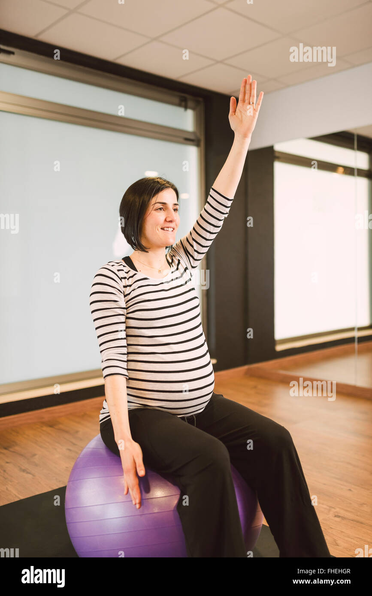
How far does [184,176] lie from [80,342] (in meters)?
1.72

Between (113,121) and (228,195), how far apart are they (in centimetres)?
218

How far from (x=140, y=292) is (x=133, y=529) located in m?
0.69

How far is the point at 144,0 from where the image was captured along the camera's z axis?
102 inches

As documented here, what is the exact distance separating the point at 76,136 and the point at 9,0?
935 mm

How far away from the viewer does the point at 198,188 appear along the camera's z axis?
4.22 meters

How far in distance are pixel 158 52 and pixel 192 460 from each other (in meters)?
2.98

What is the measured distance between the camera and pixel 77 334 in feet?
11.3

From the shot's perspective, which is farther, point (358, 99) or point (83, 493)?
point (358, 99)

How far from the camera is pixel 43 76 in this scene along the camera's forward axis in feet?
10.5

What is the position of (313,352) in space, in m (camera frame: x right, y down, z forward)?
(1.17, 0.50, 4.31)

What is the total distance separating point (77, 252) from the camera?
340 centimetres

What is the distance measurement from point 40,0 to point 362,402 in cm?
343

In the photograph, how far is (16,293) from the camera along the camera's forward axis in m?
3.13

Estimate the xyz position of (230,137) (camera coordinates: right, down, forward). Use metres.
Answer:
(0.41, -1.48, 4.34)

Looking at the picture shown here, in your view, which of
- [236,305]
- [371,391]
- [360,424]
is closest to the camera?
[360,424]

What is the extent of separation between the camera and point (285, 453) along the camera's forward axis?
140cm

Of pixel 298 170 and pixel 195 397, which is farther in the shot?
pixel 298 170

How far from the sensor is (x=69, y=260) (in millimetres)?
3359

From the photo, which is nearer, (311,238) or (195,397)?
(195,397)

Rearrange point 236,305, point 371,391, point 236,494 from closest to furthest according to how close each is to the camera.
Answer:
point 236,494, point 371,391, point 236,305

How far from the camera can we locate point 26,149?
312 centimetres

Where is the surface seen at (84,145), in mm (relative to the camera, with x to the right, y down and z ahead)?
(-735, -1103, 3396)
